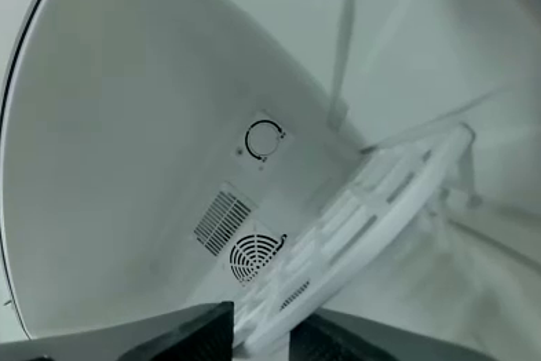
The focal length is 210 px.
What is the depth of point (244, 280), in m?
0.269
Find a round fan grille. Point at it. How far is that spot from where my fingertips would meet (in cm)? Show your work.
Where the fingertips would meet: pixel (243, 303), depth ≈ 10.7 cm
Round fan grille: pixel (253, 250), depth ≈ 25.4 cm
Forward = object depth - fingertip depth = 25.4 - 10.7 = 14.7 cm
Right of the fingertips ≈ 0.4 cm
Down from the fingertips ≈ 0.1 cm
Distance = sqrt(forward^2 + right^2 + down^2) = sqrt(14.7^2 + 0.4^2 + 0.1^2) = 14.7 cm
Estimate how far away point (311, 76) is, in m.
0.103
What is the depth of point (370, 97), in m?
0.081
